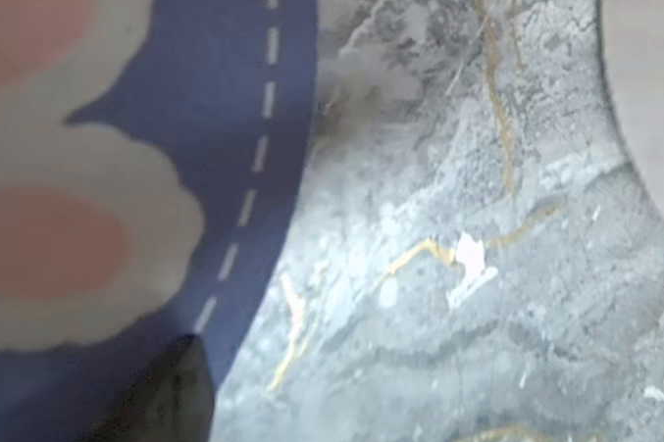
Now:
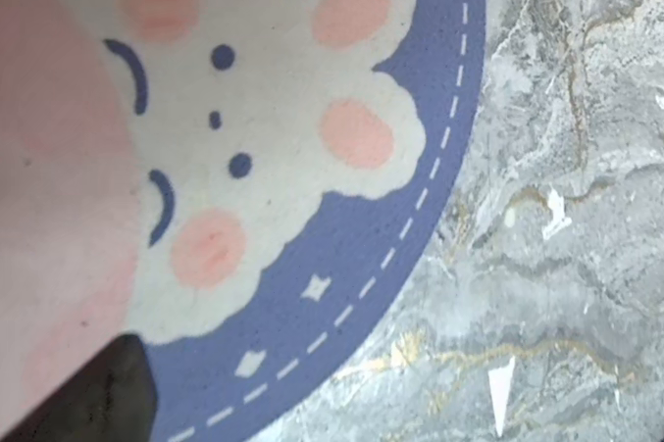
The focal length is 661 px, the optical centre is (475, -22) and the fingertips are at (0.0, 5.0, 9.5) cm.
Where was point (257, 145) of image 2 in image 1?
out of view
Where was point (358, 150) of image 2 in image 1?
[49, 270]
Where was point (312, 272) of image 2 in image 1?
out of view
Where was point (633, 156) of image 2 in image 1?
[597, 158]
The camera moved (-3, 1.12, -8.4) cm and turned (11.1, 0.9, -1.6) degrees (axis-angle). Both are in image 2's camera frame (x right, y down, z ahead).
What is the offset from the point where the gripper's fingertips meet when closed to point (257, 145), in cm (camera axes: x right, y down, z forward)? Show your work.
In image 1: out of view, so can't triangulate
Depth ≈ 14.8 cm
Right of the camera ≈ -4.9 cm
Down from the camera ≈ 3.5 cm
Offset = (right, down, depth) - fingertips = (-4.9, 3.5, 14.8) - (0.0, 5.0, 9.5) = (-4.9, -1.5, 5.3) cm
Between the fingers? no
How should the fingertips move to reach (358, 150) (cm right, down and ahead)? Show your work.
In image 1: (49, 270)
Lens distortion: small
Corrected for the turn = (49, 270) rotated by (-11.1, -0.9, 1.6) degrees = (-27, 430)
Disparity in x = -27 - 358 = -385 px
Pixels from centre = -27 - 475 = -502 px
Depth = (focal length · move right - pixels from centre · move ahead) / disparity = (661 · (-3) - (-502) · (-8.4)) / (-385) = (-1983 - 4216.8) / (-385) = -6199.8 / (-385) = 16.1 cm
Right of the camera ≈ -2.8 cm
Down from the camera ≈ 3.9 cm
Offset = (right, down, depth) - fingertips = (-2.8, 3.9, 16.1) - (0.0, 5.0, 9.5) = (-2.8, -1.1, 6.6) cm
Between the fingers? no
